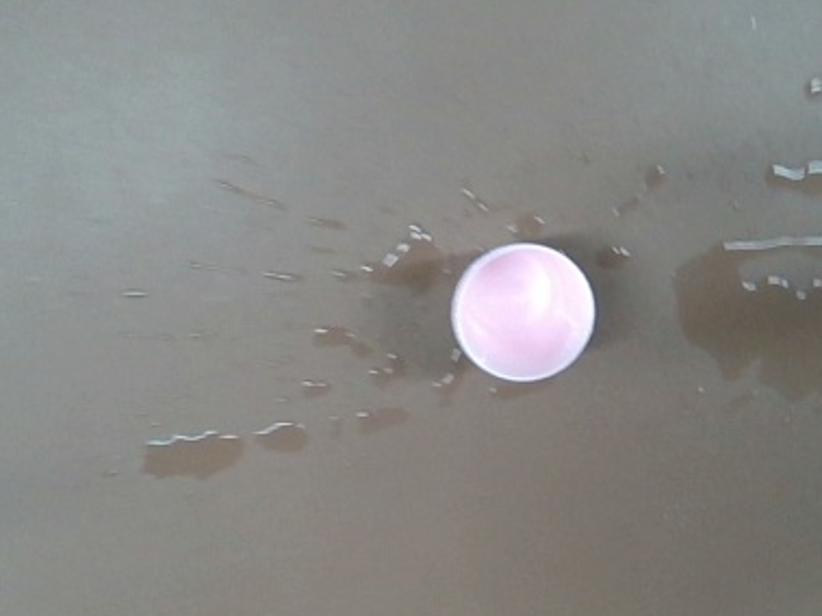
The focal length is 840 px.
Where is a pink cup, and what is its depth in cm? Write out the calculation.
Pixel: (525, 304)
Edge pixels: (452, 312), (593, 312)
Size in pixels = 593 - 452 = 141 px
True size ≈ 7.8 cm
Depth = focal length * true size / size in pixels = 840 * 7.8 / 141 = 46.5 cm
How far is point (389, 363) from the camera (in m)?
0.56
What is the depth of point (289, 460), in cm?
58.3
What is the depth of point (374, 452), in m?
0.58
